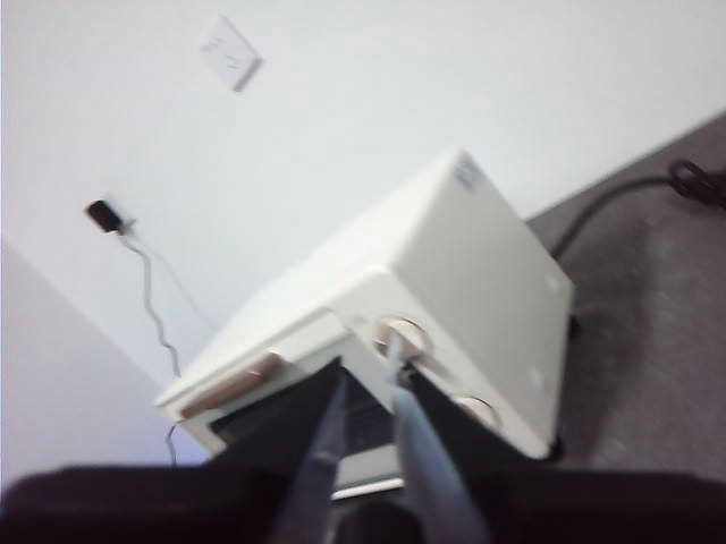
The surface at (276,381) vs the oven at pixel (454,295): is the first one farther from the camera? yes
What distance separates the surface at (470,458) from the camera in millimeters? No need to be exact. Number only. 82
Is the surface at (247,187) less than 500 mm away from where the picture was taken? no
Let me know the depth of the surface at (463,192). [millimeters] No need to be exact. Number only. 429
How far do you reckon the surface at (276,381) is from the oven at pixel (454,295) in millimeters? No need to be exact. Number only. 177
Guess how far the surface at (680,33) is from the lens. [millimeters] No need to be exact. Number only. 613
